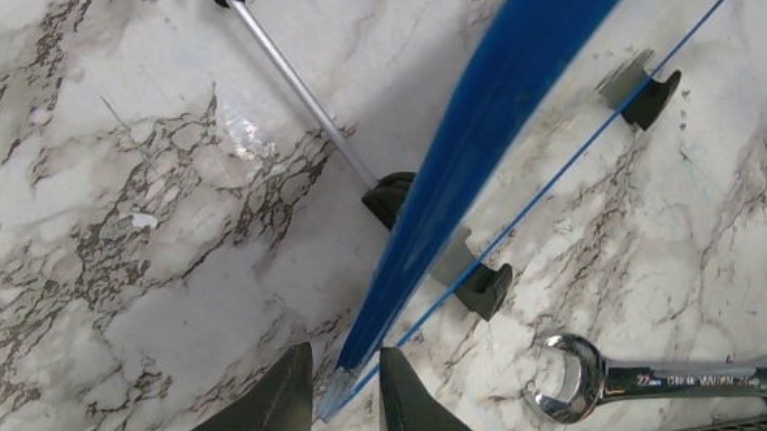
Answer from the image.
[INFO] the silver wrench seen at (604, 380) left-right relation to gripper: Right
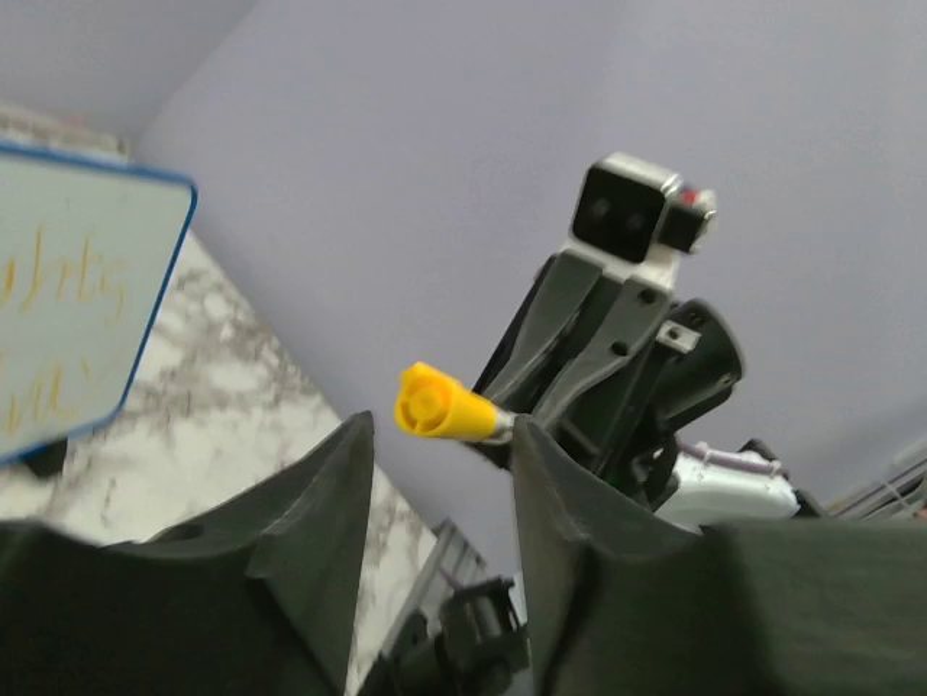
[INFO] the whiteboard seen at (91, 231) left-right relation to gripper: Left
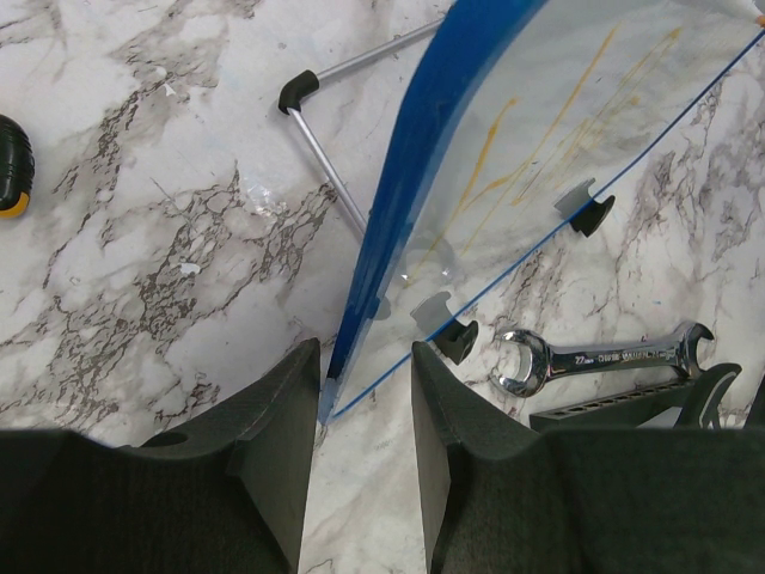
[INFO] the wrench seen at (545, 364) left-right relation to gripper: Right
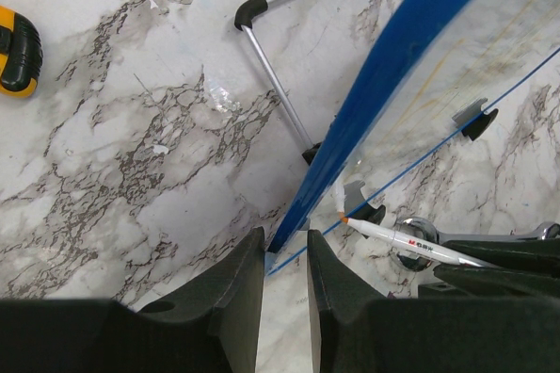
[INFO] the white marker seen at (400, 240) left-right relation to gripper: Right
